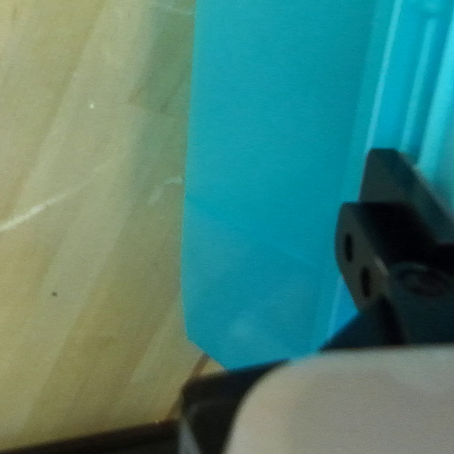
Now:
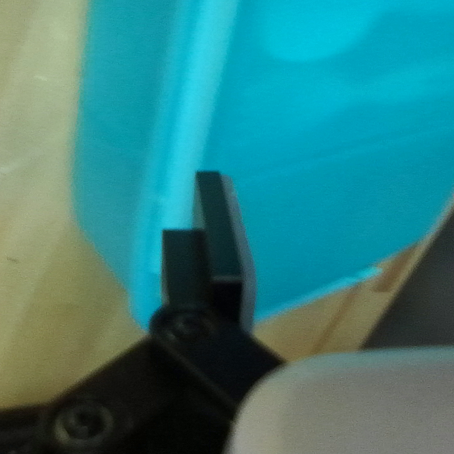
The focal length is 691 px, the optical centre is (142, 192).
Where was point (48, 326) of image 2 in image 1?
[87, 360]
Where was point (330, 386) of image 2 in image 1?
on the gripper
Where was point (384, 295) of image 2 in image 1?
hidden
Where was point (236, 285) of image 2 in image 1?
on the gripper
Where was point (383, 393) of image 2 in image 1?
on the gripper
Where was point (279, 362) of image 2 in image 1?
on the gripper
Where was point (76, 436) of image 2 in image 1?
on the gripper
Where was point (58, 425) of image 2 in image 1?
on the gripper
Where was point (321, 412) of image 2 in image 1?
on the gripper
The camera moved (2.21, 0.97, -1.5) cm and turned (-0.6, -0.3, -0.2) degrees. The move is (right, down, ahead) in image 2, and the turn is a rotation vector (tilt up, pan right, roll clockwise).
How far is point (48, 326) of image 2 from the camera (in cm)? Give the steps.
Same point in image 1: (87, 360)
Lens distortion: small
With the camera's turn undone = (87, 360) rotated by (0.6, 0.3, 0.2) degrees = (90, 352)
Disparity in x = 90 - 48 = 42 px
Pixels from centre = 90 - 142 = -52 px
Depth = (focal length × move right - pixels from centre × move ahead) / disparity = (691 × 2.21 - (-52) × (-1.5)) / 42 = (1527.11 - 78) / 42 = 1449.11 / 42 = 34.5 cm
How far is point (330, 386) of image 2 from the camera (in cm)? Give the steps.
Same point in image 1: it moves with the camera, so can't triangulate
Depth ≈ 8.7 cm
